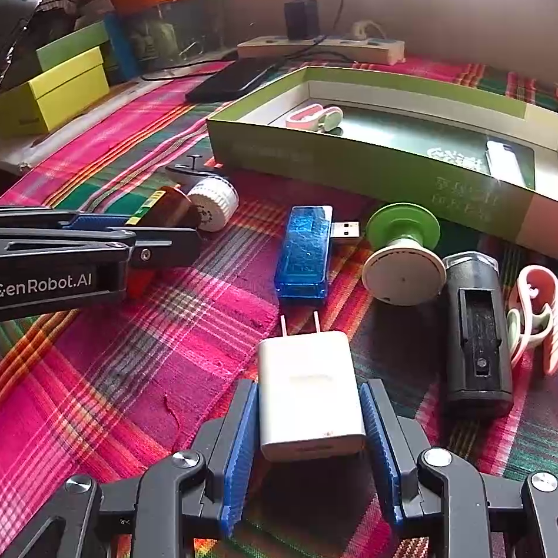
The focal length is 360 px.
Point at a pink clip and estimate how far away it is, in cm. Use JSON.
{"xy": [539, 310], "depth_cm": 13.4}
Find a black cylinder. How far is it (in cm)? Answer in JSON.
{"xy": [477, 334], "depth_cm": 11.9}
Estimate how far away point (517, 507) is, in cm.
6.1
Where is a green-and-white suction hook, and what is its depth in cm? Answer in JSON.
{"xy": [404, 257], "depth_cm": 13.3}
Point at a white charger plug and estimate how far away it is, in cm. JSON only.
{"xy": [309, 392], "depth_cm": 11.3}
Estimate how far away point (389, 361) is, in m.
0.139
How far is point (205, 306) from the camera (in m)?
0.164
